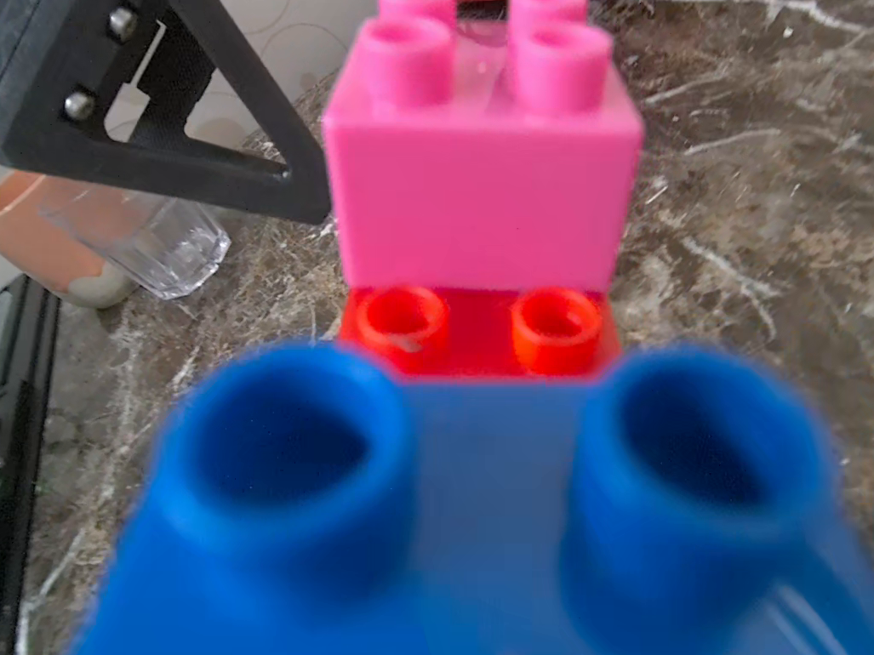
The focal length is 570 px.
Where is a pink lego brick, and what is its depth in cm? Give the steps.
Location: (548, 135)
Edge pixels: (324, 132), (641, 137)
Size in the image = sqrt((641 - 324)**2 + (137 - 132)**2) = 317 px
Physical size ~ 3.2 cm
Distance from the camera = focal length * physical size / size in the image = 570 * 3.2 / 317 = 5.8 cm
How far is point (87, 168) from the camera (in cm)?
14.2
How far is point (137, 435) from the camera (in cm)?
33.6
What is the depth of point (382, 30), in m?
0.062
